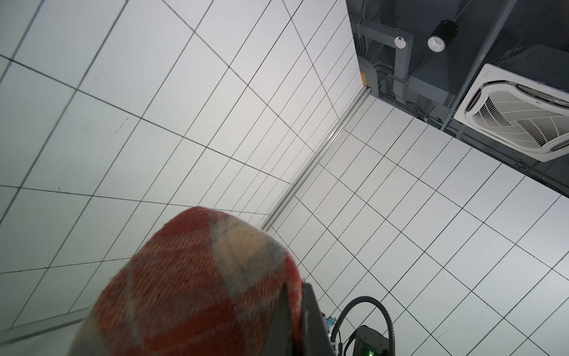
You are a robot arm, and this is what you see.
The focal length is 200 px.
The surface at (100,87) is how far from the surface at (351,274)?
The Euclidean distance from the surface at (351,274) to the surface at (100,87) measures 767 mm.
How far off is the surface at (375,288) from the surface at (266,146)?
The actual distance between the surface at (266,146) and the surface at (375,288) is close to 559 mm.
How far off is the surface at (265,145) from whoever took this picture?
In this image, the depth of the surface at (265,145) is roughly 606 mm.
Which is at a greater distance from the camera, the surface at (312,181) or the surface at (375,288)?
Of the surface at (312,181) and the surface at (375,288), the one sitting further away is the surface at (312,181).
In terms of distance from the camera, does the surface at (351,274) exceed the surface at (266,146)?
yes
Tell me the distance from the camera to the surface at (100,87).
Along the camera's viewing axis, the surface at (100,87) is 282 mm out.
